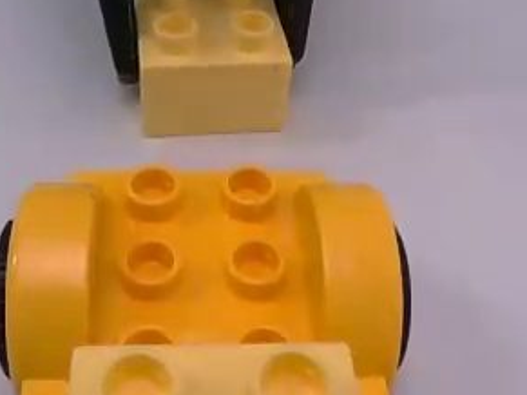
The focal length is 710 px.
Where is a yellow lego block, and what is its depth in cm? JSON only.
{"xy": [214, 49], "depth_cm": 15.1}
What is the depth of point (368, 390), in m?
0.098
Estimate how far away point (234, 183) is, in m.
0.120
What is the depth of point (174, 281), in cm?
10.7
